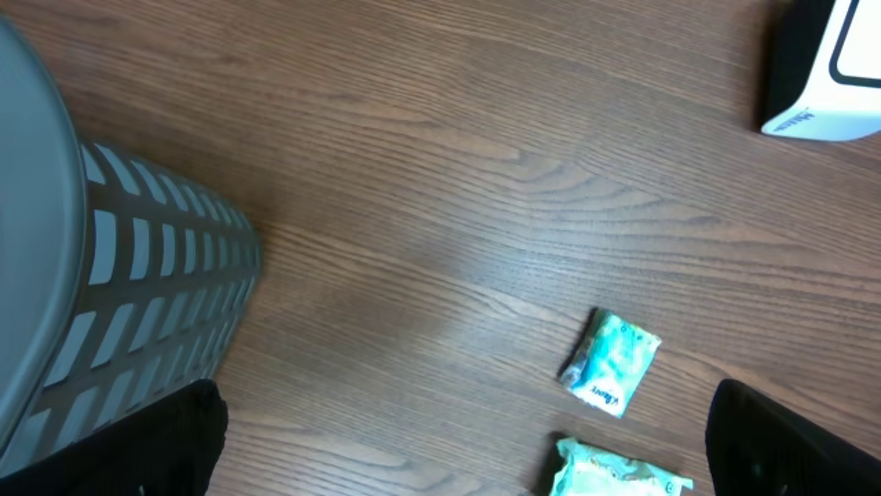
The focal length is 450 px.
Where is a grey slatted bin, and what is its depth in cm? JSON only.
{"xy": [132, 252], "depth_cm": 17.4}
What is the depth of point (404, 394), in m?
0.383
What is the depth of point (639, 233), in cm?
38.9
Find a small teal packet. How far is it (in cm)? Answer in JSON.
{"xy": [603, 372], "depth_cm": 35.5}
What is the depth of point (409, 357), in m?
0.383
